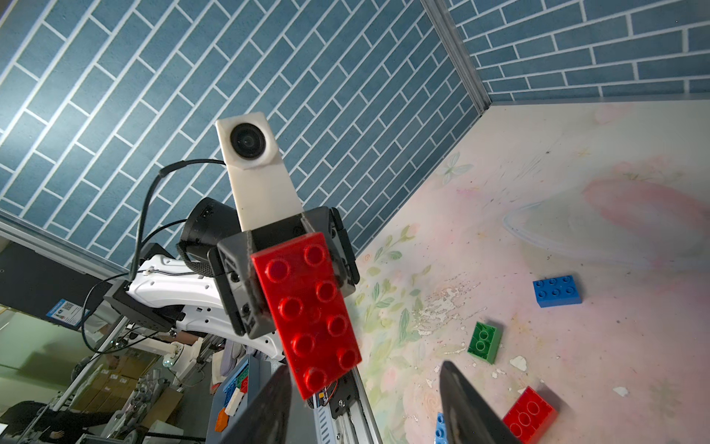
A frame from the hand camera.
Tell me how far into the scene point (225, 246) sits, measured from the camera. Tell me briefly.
In this image, the depth of point (225, 246) is roughly 15.2 centimetres.
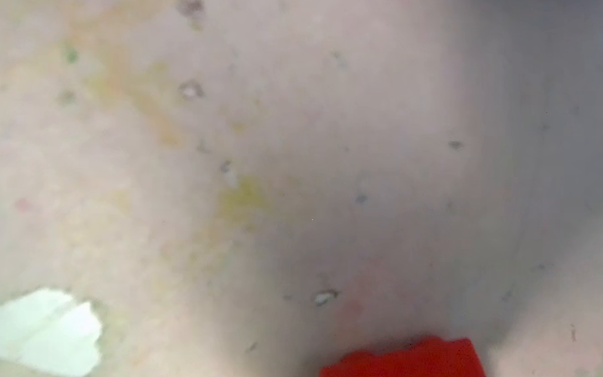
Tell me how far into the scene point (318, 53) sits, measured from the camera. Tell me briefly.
In this image, the depth of point (318, 53) is roughly 6.2 centimetres.
